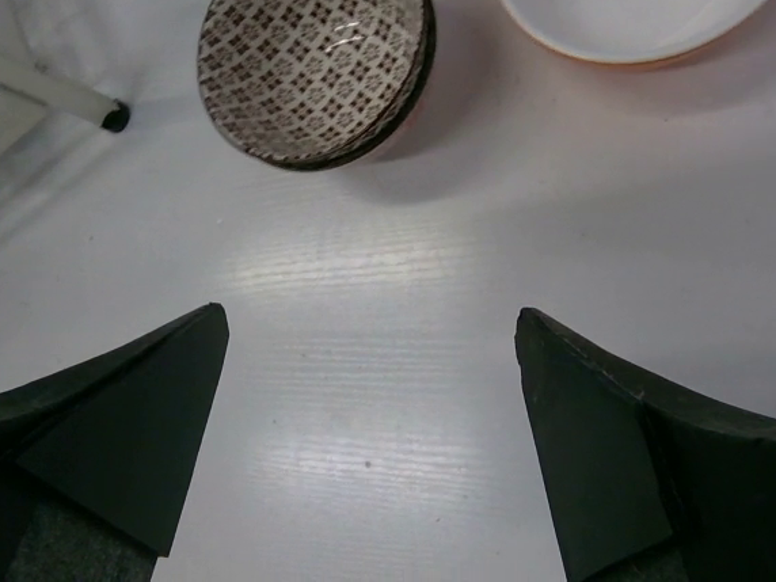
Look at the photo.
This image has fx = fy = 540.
left shift needed to align gripper with the patterned bowl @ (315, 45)? -> Yep
Give the along-axis distance from the fingertip plane to the patterned bowl. -> About 7.6 inches
